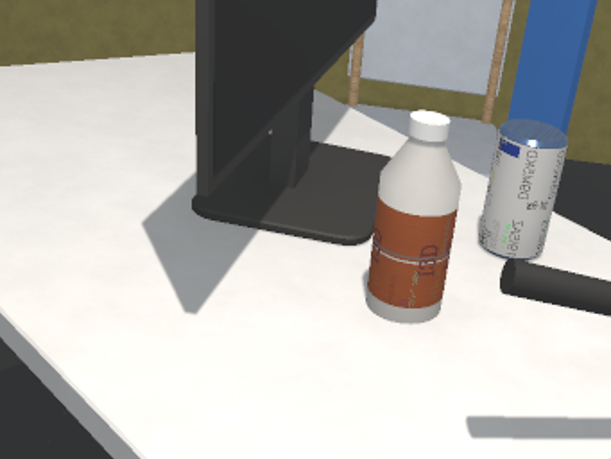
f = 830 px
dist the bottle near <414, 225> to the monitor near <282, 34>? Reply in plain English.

Approximately 0.186 m.

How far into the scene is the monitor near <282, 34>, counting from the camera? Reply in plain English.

It's about 0.690 m away.

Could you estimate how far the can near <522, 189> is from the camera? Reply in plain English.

0.746 m, roughly.

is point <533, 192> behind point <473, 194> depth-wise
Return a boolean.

false

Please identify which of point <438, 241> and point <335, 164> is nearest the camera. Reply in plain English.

It looks like point <438, 241> is nearer.

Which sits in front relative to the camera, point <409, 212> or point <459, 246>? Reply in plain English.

Point <409, 212>, it seems.

